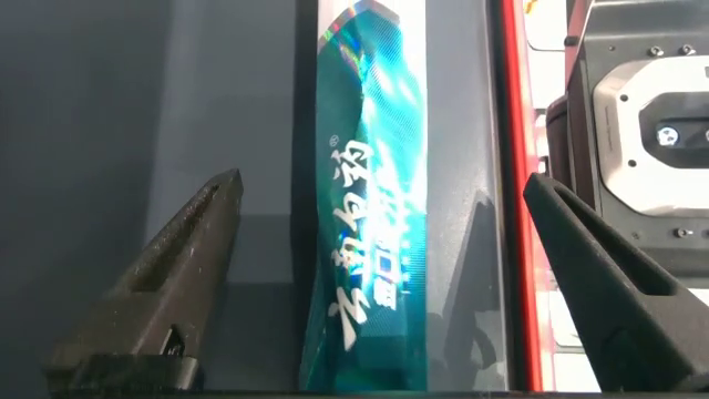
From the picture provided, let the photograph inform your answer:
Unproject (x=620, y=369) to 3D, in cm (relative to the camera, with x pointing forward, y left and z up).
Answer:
(8.1, -6.0, -3.7)

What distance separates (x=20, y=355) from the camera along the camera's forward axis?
0.490 feet

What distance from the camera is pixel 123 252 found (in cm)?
15.5

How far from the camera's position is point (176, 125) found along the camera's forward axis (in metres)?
0.165

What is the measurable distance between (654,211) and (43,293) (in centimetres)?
41.9

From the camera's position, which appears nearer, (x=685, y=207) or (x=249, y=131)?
(x=249, y=131)

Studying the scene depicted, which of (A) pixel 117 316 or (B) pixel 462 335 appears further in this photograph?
(B) pixel 462 335

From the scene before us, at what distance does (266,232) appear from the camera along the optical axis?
0.152 meters

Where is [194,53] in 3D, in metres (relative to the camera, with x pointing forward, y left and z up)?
(0.172, 0.076, 0.071)

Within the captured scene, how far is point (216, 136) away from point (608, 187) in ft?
1.066

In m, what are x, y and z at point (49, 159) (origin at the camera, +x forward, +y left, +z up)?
(0.166, 0.140, 0.021)

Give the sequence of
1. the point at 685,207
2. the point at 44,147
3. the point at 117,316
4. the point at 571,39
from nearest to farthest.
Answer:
the point at 117,316 < the point at 44,147 < the point at 685,207 < the point at 571,39

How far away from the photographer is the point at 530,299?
14.3 centimetres

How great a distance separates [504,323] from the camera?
0.469 feet

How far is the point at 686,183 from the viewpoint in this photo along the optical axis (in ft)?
1.002

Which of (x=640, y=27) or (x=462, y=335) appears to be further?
(x=640, y=27)

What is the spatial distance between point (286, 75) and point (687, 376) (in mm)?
164

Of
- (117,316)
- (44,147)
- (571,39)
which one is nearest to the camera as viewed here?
(117,316)

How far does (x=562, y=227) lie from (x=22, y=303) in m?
0.210

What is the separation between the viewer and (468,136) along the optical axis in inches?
6.28

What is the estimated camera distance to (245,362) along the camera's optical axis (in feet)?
0.460

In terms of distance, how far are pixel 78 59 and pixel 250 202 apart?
11.6 cm

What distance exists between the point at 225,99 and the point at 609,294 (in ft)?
0.525
